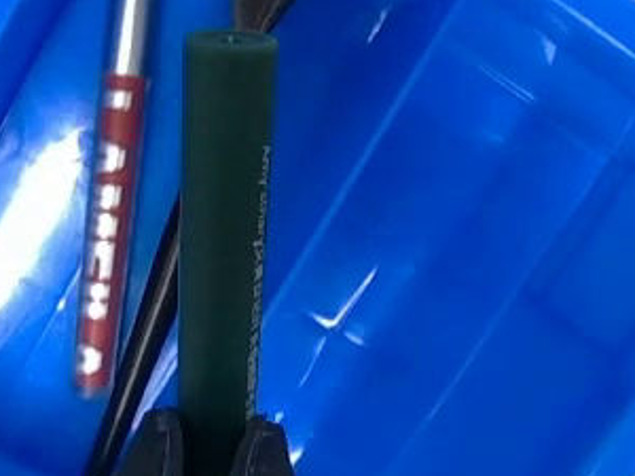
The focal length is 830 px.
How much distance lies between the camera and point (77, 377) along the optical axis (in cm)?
23.9

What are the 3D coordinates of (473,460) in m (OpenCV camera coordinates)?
(0.045, 0.064, 0.239)

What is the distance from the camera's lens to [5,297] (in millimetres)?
239

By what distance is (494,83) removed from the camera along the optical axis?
0.254 m

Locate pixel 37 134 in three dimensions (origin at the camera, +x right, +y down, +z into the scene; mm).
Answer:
(-79, -29, 233)

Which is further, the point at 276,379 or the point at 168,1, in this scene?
the point at 276,379

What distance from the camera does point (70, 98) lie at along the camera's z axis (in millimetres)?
233

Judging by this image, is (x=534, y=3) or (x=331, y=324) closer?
(x=534, y=3)

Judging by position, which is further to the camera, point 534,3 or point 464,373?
point 464,373

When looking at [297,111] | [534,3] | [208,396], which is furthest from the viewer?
[297,111]

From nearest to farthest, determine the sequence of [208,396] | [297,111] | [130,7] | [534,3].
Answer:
[208,396], [534,3], [130,7], [297,111]

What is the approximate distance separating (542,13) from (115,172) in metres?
0.115

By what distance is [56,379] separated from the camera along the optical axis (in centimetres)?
24.6

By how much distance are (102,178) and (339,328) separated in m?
0.086

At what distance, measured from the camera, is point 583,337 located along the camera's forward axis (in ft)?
0.747

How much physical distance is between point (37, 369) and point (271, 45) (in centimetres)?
16.3

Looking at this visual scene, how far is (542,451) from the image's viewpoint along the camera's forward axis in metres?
0.213

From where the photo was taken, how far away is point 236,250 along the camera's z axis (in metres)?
0.125

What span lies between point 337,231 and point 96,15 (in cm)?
9.1

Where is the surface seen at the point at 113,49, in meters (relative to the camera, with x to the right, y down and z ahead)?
(-0.055, -0.050, 0.225)

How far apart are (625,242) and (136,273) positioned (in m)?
0.138

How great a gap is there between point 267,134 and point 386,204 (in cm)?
13.7

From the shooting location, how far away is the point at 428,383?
26.9 cm
